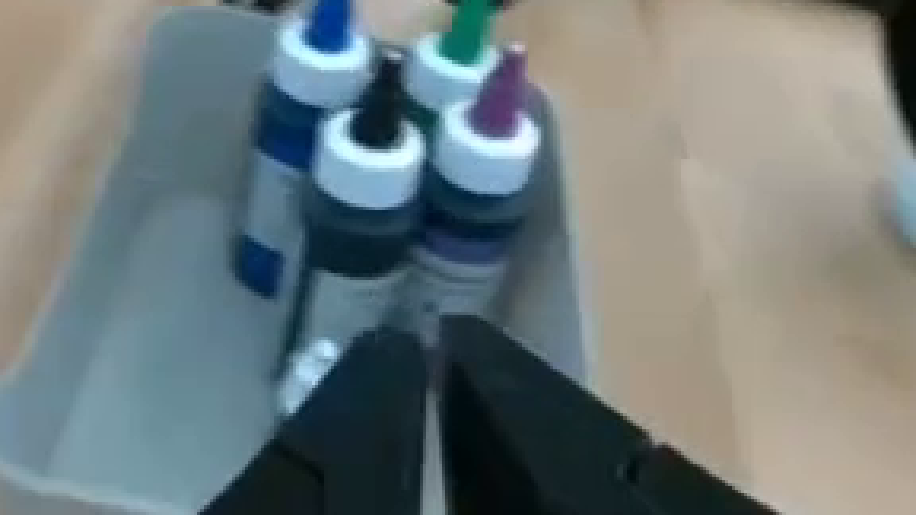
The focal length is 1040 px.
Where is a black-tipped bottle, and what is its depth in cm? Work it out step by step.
Position in the image: (364, 173)
Edge pixels: (305, 196), (419, 212)
Apparent size = √((419 - 305)² + (212 - 196)²) = 115 px
Physical size ≈ 3.1 cm
Depth = focal length · physical size / apparent size = 1040 · 3.1 / 115 = 28.0 cm
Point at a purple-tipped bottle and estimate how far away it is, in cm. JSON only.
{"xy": [475, 192], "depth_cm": 28.4}
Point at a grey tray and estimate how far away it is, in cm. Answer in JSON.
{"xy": [122, 424], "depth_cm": 30.5}
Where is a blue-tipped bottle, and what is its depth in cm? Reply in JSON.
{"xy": [319, 65], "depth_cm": 29.9}
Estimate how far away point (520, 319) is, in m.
0.303
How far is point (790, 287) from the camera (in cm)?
41.2
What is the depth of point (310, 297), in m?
0.292
